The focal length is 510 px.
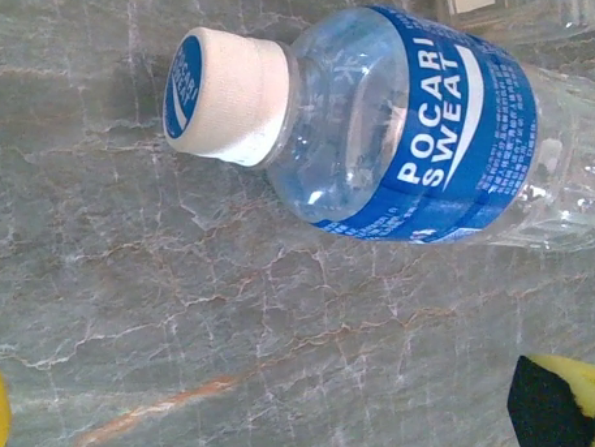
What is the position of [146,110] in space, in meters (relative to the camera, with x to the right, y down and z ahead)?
(-0.044, -0.033, 0.144)

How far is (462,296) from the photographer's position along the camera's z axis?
0.24 metres

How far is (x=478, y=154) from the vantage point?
12.7 centimetres

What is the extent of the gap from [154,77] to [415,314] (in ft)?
0.48

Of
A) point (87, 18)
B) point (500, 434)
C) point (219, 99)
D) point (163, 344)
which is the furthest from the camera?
point (500, 434)

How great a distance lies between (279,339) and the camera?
7.38 inches

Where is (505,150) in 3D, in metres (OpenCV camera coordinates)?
(0.052, -0.018, 0.132)

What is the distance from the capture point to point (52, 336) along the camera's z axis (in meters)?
0.14

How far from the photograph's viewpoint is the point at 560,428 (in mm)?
84

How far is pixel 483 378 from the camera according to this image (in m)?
0.26

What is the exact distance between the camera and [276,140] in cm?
11.7

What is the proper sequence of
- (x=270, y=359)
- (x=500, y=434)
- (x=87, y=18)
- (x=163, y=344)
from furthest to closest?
1. (x=500, y=434)
2. (x=270, y=359)
3. (x=163, y=344)
4. (x=87, y=18)

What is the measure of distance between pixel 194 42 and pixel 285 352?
0.390ft

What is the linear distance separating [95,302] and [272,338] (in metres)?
0.07

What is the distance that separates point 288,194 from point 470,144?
0.05 m

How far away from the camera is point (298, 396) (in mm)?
198

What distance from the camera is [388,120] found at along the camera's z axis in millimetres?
119

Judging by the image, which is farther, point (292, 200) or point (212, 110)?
point (292, 200)

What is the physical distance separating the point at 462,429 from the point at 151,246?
0.610 ft

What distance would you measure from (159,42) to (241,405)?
0.413 feet

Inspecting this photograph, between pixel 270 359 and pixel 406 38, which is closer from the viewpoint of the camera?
pixel 406 38

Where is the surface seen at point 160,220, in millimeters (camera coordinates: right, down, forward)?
(-42, -1, 153)

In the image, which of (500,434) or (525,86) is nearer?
(525,86)
